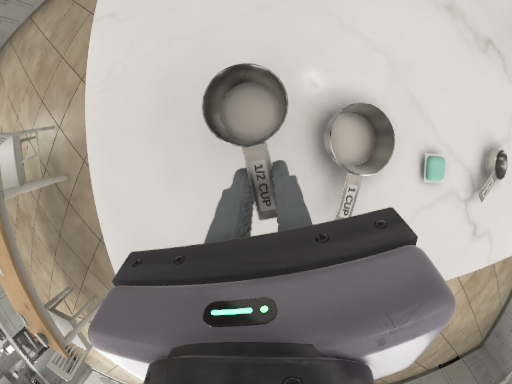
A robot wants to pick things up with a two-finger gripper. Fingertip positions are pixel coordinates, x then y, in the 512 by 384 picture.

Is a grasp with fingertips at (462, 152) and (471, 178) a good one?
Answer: No

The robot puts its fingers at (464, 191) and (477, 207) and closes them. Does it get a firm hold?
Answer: No

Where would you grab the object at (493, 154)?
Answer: [[473, 178], [478, 200]]

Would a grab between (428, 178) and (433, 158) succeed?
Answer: No

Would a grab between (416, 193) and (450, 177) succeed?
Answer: No

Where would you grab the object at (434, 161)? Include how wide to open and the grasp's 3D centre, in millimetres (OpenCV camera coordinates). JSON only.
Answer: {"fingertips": [[427, 188], [434, 147]], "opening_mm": 64, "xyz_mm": [267, -36, 258]}

